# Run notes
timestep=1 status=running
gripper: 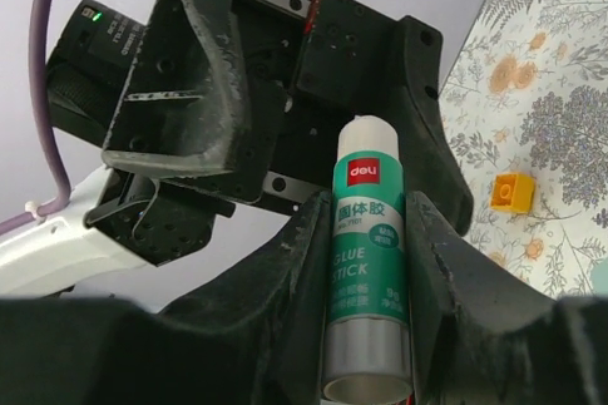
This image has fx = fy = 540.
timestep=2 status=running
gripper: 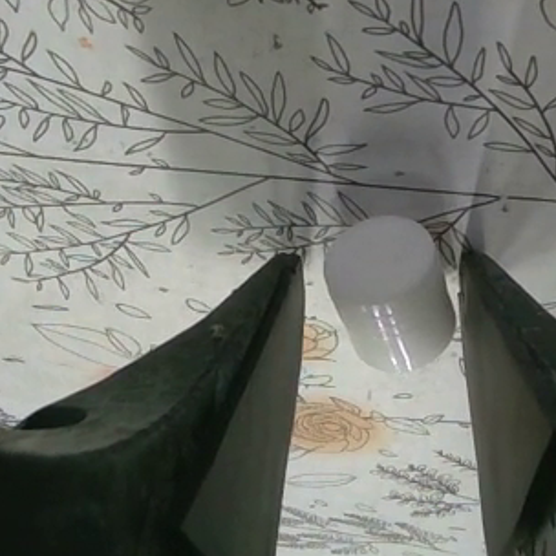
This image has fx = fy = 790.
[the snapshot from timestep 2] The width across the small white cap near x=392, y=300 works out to 0.8 inches.
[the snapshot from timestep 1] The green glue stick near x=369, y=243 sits 5.0 inches from the camera.
